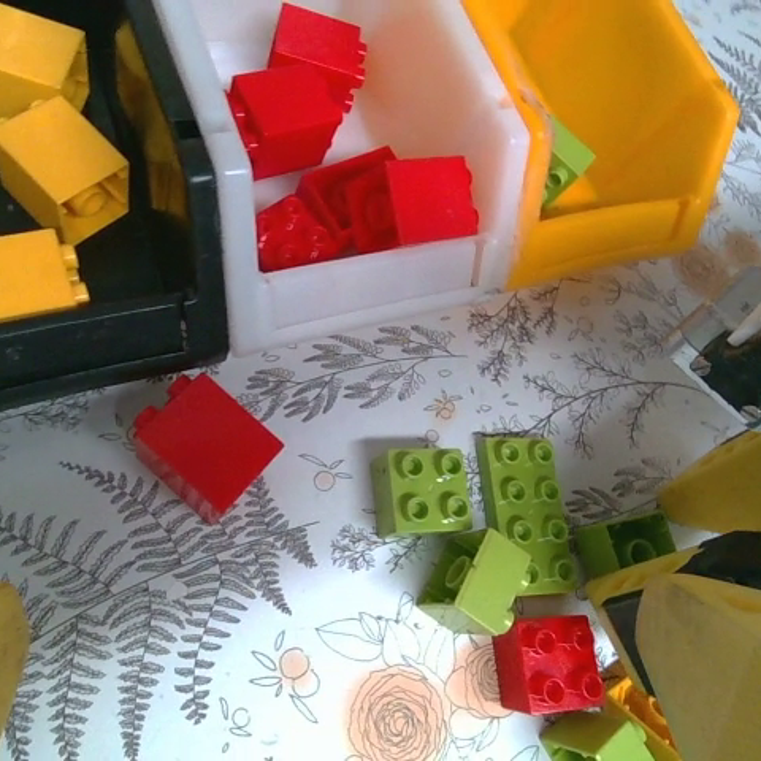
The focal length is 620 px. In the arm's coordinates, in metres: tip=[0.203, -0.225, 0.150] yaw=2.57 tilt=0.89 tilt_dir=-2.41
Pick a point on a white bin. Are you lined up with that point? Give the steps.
White bin: at (432, 99)
Going straight down, the gripper lands at: (212, 625)
Error right in the picture ≈ 0.072 m
Error up in the picture ≈ 0.204 m
Picture right, in the arm's axes = (cos(yaw), sin(yaw)) = (cos(2.57), sin(2.57)) = (-0.841, 0.541)
Picture up, in the arm's axes = (-sin(yaw), cos(yaw)) = (-0.541, -0.841)
Move = error right × picture right + error up × picture up = 0.072 × (-0.841, 0.541) + 0.204 × (-0.541, -0.841) = (-0.171, -0.133) m
Goal = tip + move = (0.203, -0.225) + (-0.171, -0.133) = (0.032, -0.358) m
Length of the move = √((-0.171)² + (-0.133)²) = 0.217 m
Lined up (within 0.02 m)? 0.217 ≥ 0.02, so no
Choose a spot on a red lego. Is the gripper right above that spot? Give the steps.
Red lego: at (203, 443)
Going straight down, the gripper lands at: (212, 625)
Error right in the picture ≈ -0.010 m
Error up in the picture ≈ 0.056 m
Picture right, in the arm's axes = (cos(yaw), sin(yaw)) = (cos(2.57), sin(2.57)) = (-0.841, 0.541)
Picture up, in the arm's axes = (-sin(yaw), cos(yaw)) = (-0.541, -0.841)
Move = error right × picture right + error up × picture up = -0.010 × (-0.841, 0.541) + 0.056 × (-0.541, -0.841) = (-0.022, -0.053) m
Goal = tip + move = (0.203, -0.225) + (-0.022, -0.053) = (0.181, -0.278) m
Length of the move = √((-0.022)² + (-0.053)²) = 0.057 m
Lined up (within 0.02 m)? 0.057 ≥ 0.02, so no
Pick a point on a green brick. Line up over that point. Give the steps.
Green brick: at (420, 484)
Going straight down, the gripper lands at: (212, 625)
Error right in the picture ≈ 0.073 m
Error up in the picture ≈ 0.049 m
Picture right, in the arm's axes = (cos(yaw), sin(yaw)) = (cos(2.57), sin(2.57)) = (-0.841, 0.541)
Picture up, in the arm's axes = (-sin(yaw), cos(yaw)) = (-0.541, -0.841)
Move = error right × picture right + error up × picture up = 0.073 × (-0.841, 0.541) + 0.049 × (-0.541, -0.841) = (-0.088, -0.002) m
Goal = tip + move = (0.203, -0.225) + (-0.088, -0.002) = (0.115, -0.227) m
Length of the move = √((-0.088)² + (-0.002)²) = 0.088 m
Lined up before the move (within 0.02 m)? 0.088 ≥ 0.02, so no
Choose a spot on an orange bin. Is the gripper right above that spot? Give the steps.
Orange bin: at (619, 67)
Going straight down, the gripper lands at: (212, 625)
Error right in the picture ≈ 0.183 m
Error up in the picture ≈ 0.259 m
Picture right, in the arm's axes = (cos(yaw), sin(yaw)) = (cos(2.57), sin(2.57)) = (-0.841, 0.541)
Picture up, in the arm's axes = (-sin(yaw), cos(yaw)) = (-0.541, -0.841)
Move = error right × picture right + error up × picture up = 0.183 × (-0.841, 0.541) + 0.259 × (-0.541, -0.841) = (-0.294, -0.119) m
Goal = tip + move = (0.203, -0.225) + (-0.294, -0.119) = (-0.091, -0.344) m
Length of the move = √((-0.294)² + (-0.119)²) = 0.317 m
Lined up (within 0.02 m)? 0.317 ≥ 0.02, so no
